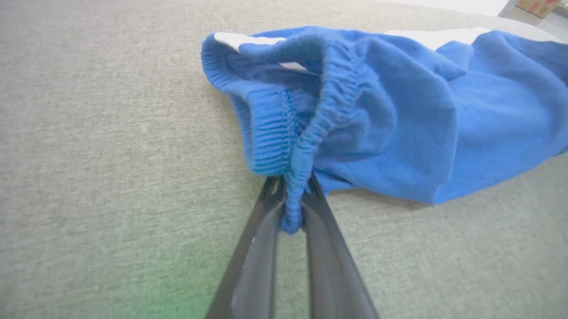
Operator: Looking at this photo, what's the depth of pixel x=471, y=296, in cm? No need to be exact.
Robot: 11 cm
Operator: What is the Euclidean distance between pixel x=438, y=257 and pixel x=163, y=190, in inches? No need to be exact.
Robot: 6 in
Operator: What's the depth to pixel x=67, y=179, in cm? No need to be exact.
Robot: 10 cm
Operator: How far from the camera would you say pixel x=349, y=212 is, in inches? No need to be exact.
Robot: 5 in
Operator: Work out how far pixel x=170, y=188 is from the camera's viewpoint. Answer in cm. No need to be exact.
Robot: 11 cm
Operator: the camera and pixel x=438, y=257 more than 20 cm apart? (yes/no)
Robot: no
